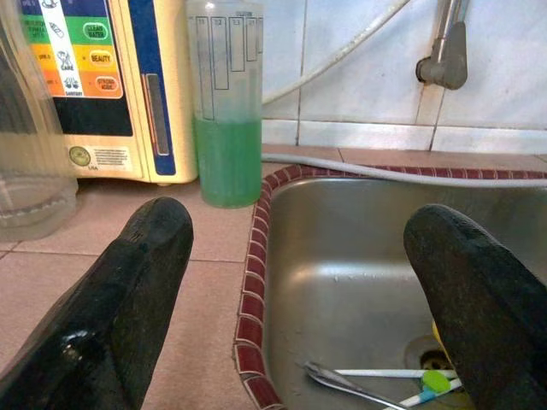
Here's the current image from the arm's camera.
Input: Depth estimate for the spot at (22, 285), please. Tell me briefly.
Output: About 22.3 centimetres.
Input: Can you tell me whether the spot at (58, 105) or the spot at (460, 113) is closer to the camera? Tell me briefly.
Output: Closer: the spot at (58, 105)
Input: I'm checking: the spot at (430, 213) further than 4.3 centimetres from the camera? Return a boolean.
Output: True
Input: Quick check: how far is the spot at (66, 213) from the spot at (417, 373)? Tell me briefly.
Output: Roughly 36.1 centimetres in a straight line.
